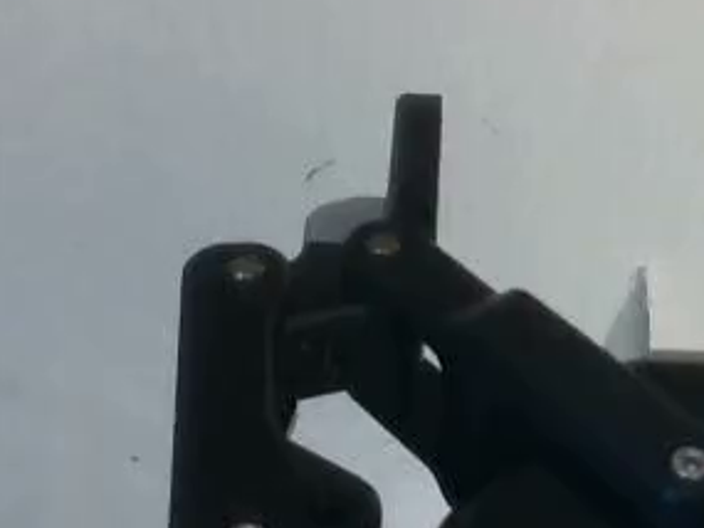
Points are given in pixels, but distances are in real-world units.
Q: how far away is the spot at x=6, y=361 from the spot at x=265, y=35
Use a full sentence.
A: The estimated distance from the spot at x=6, y=361 to the spot at x=265, y=35 is 9.5 inches.
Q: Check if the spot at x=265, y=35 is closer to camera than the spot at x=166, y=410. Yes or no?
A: Yes
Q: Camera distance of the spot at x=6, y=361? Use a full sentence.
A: From the lens, the spot at x=6, y=361 is about 30.3 inches away.
